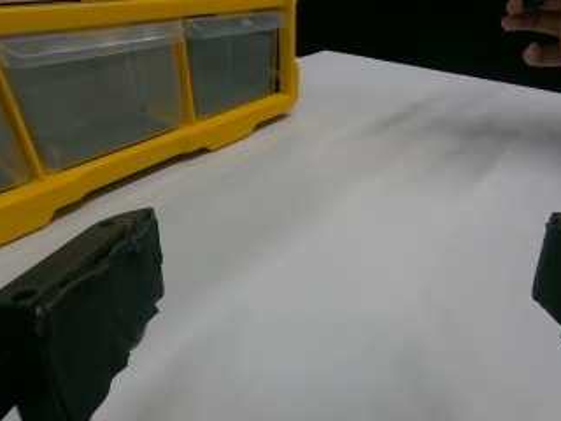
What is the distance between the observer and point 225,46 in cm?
32.7

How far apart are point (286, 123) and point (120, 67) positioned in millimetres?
175

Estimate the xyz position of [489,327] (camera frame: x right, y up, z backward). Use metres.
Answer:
(0.105, -0.059, -0.182)

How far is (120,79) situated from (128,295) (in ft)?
0.777

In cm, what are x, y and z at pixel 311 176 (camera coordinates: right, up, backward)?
(2.5, 2.8, -30.9)

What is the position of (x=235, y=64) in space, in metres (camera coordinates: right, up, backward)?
(-0.039, 0.131, -0.345)

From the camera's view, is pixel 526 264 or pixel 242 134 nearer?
pixel 526 264

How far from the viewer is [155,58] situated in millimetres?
283

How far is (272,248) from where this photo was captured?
0.234m

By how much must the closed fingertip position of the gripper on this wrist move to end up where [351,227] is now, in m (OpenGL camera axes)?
(0.029, -0.004, -0.140)

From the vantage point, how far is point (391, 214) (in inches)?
10.37

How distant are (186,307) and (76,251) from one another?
133mm

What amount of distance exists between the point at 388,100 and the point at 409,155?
15.2 centimetres

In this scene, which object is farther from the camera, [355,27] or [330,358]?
[355,27]

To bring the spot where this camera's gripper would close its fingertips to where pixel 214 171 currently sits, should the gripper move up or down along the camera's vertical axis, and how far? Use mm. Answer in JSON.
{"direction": "up", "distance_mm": 40}

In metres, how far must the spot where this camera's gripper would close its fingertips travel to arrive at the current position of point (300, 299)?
0.096

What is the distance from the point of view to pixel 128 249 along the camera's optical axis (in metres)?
0.075

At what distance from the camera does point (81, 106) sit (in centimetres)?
25.8

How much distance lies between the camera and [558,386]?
0.156 metres

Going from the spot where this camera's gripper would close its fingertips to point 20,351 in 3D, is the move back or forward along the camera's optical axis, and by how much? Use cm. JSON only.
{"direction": "back", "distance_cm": 5.5}

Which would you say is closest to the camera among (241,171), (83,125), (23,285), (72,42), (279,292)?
(23,285)

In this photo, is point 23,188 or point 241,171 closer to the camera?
point 23,188

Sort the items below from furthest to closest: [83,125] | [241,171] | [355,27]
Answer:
[355,27]
[241,171]
[83,125]

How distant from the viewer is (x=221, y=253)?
0.230 metres

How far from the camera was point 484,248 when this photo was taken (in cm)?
23.3

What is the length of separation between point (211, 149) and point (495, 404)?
27.7 cm
